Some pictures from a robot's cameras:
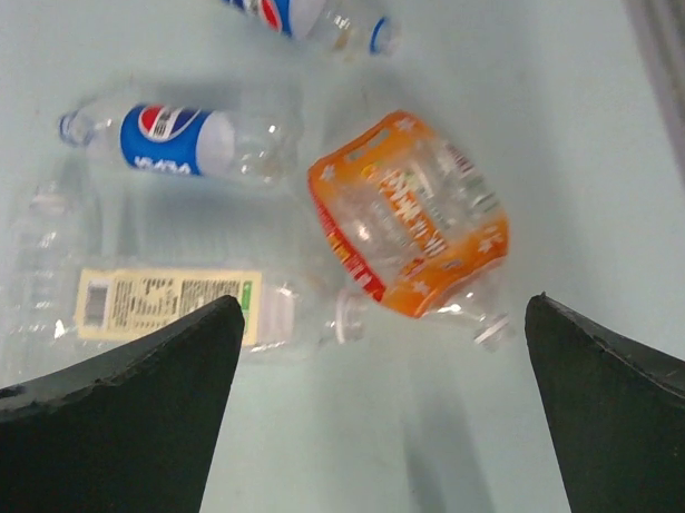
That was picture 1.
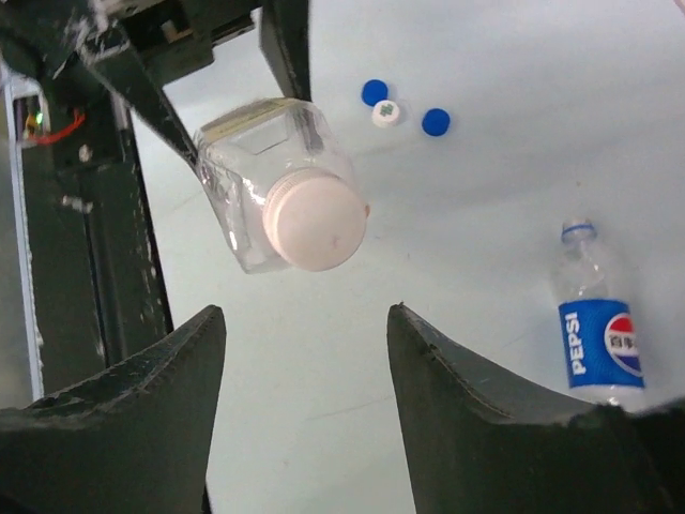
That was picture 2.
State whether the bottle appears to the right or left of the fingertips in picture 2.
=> right
